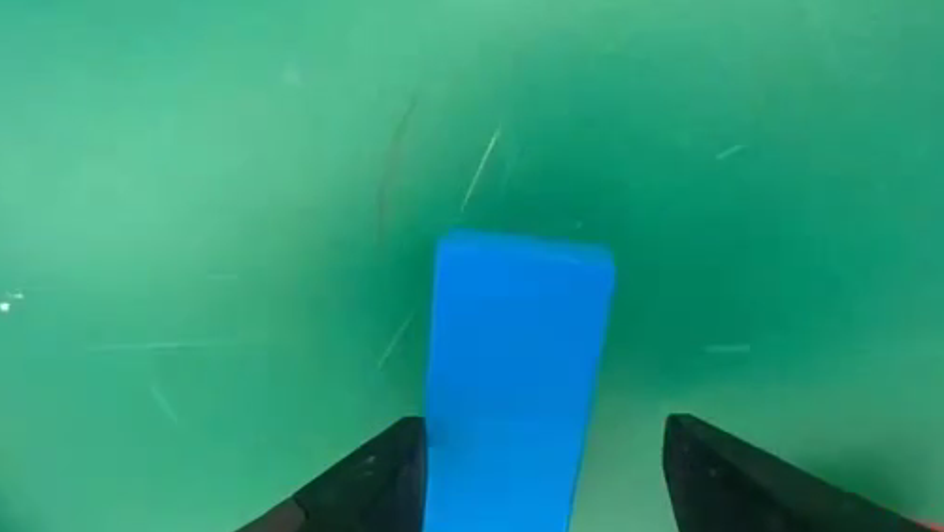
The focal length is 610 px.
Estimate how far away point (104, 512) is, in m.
0.132
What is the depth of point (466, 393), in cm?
10.2
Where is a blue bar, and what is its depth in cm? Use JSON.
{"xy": [517, 419], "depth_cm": 10.3}
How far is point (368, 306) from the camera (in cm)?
11.5
